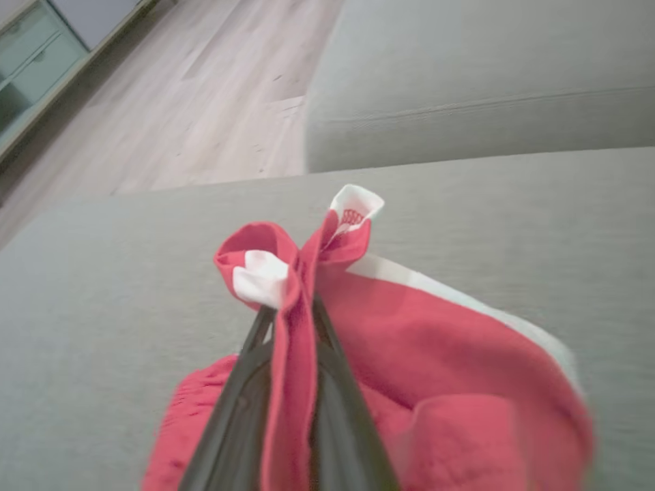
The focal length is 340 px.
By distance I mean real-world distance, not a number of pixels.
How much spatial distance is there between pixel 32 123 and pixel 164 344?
2.09m

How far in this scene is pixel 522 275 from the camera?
0.598ft

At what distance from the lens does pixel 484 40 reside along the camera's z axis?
0.36 meters

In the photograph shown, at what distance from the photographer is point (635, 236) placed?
0.18 metres

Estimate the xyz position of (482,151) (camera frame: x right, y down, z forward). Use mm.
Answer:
(155, -95, 366)

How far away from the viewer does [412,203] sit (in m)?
0.24

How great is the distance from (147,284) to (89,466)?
0.13 metres

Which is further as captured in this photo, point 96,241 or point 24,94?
point 24,94

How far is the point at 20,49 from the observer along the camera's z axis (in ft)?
4.89

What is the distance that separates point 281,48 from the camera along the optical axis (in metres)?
1.35

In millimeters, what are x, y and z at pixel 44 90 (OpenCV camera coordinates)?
(-1460, -815, 1605)

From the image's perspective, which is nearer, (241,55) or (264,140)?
(264,140)

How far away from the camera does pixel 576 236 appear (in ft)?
0.62

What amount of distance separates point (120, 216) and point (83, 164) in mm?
1365

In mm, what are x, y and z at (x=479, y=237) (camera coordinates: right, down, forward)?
(86, -4, 204)

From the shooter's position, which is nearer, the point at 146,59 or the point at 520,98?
the point at 520,98

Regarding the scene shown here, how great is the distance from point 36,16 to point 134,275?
2.16 m

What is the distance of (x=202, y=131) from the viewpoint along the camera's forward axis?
3.902 ft

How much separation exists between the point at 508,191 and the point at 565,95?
0.17 metres

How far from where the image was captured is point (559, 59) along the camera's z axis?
327 millimetres

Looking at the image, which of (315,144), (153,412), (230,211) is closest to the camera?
(153,412)

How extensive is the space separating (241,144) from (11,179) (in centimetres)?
151.1

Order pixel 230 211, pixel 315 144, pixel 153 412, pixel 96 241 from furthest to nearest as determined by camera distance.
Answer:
pixel 315 144 → pixel 96 241 → pixel 230 211 → pixel 153 412
